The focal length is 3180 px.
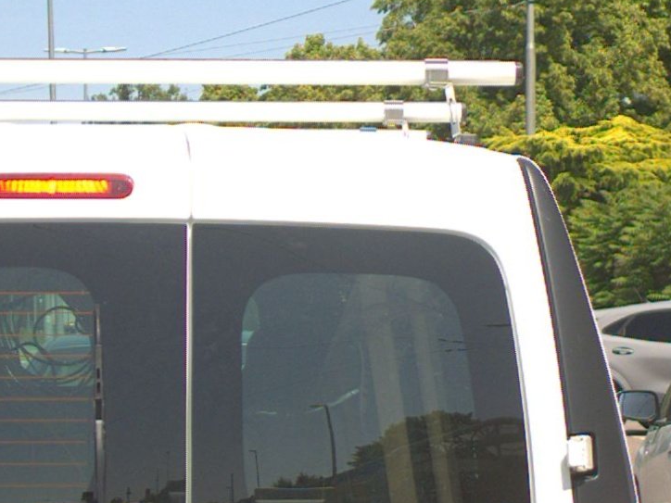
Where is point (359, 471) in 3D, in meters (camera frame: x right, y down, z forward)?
(0.04, 0.37, 5.37)

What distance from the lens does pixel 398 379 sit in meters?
4.76

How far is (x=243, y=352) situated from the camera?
4385mm

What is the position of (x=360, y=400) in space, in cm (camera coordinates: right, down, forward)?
(4, 24, 523)

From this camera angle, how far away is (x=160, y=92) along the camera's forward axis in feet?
15.2

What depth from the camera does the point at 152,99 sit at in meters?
4.63

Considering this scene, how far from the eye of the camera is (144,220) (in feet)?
14.6

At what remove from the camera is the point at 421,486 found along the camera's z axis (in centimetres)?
470

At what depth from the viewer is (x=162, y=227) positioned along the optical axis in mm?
4463

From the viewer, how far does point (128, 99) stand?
463cm

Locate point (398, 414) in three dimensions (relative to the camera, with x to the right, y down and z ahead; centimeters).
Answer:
(9, 24, 478)

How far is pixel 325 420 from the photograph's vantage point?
5.22 m
